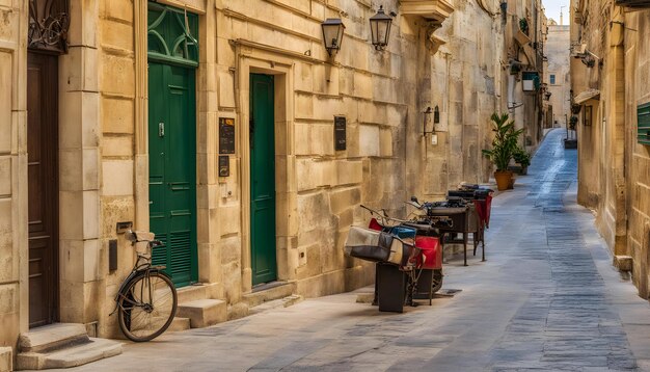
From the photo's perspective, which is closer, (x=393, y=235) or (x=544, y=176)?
(x=393, y=235)

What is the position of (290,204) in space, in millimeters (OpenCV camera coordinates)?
(-429, 224, 13375)

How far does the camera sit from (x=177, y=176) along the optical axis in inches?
421

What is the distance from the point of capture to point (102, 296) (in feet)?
29.5

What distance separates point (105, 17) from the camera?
360 inches

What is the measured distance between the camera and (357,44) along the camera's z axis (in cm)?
1630

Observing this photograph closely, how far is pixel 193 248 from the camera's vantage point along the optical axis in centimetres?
1096

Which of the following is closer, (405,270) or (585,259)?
(405,270)

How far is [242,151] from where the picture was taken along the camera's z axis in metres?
11.9

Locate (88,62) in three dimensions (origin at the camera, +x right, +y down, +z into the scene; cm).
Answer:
(-193, -100, 884)

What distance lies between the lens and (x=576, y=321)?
11.4m

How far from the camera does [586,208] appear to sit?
1208 inches

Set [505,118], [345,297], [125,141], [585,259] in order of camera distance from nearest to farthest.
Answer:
[125,141] → [345,297] → [585,259] → [505,118]

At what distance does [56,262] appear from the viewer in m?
8.83

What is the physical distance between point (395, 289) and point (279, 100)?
110 inches

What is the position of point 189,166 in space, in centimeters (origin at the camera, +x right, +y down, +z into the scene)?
(-137, -19, 1093)

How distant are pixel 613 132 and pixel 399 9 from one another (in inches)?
172

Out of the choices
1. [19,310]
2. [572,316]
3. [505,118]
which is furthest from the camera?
[505,118]

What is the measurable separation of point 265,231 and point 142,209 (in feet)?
11.9

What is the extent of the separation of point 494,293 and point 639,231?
228cm

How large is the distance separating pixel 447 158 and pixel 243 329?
1840cm

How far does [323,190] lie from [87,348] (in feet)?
21.9

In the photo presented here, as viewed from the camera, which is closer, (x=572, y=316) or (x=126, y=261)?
(x=126, y=261)
